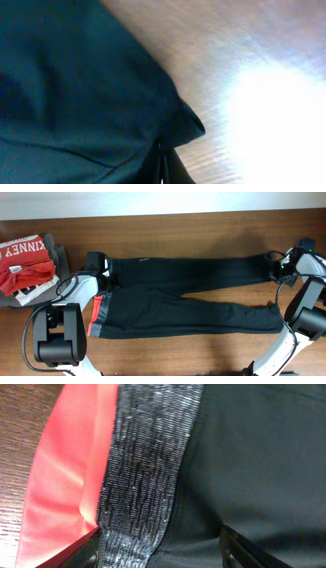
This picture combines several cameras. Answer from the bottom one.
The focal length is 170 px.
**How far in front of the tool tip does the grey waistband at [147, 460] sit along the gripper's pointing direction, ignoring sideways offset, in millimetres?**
Close to 18 mm.

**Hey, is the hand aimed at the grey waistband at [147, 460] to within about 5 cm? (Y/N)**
Y

